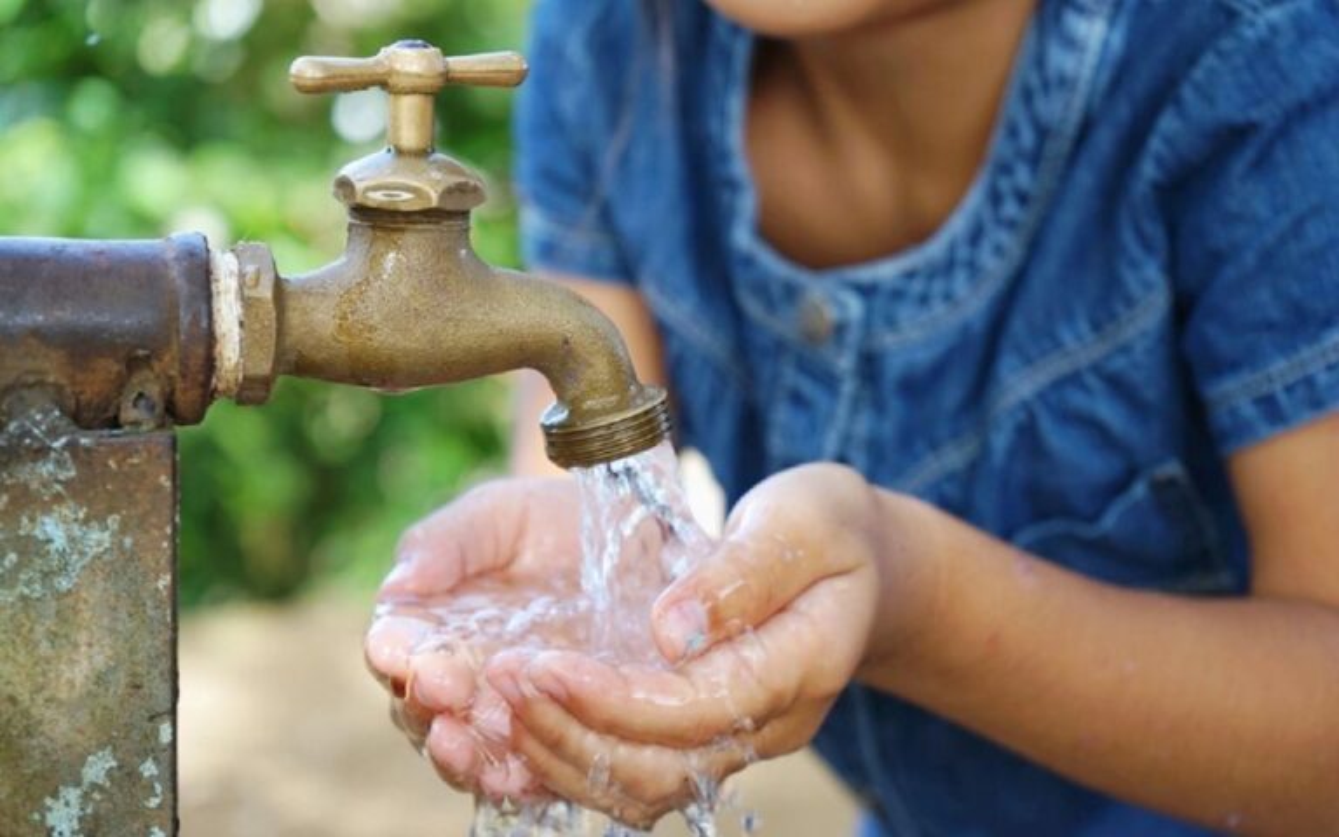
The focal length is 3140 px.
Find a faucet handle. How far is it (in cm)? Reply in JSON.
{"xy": [407, 82], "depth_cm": 73.5}
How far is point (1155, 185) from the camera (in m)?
0.928
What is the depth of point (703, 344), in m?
1.068
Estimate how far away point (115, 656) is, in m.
0.714
